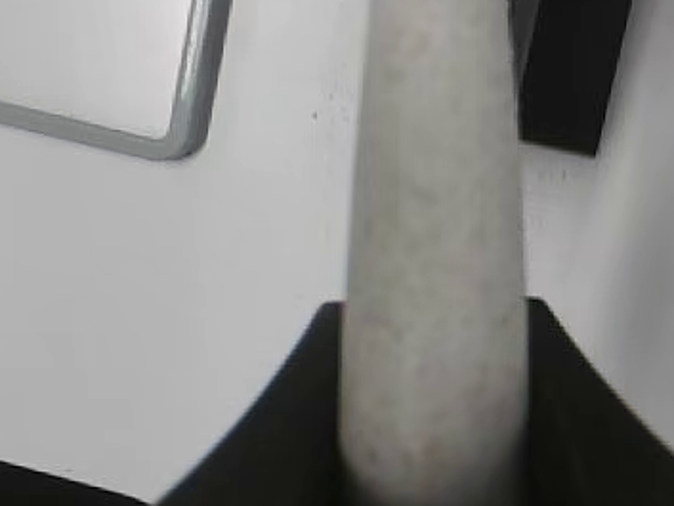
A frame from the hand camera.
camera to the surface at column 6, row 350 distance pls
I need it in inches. approximately 14.5 in
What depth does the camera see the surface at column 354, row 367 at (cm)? approximately 9.2 cm
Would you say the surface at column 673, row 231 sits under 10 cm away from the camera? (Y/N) N
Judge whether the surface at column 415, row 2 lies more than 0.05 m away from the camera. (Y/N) Y
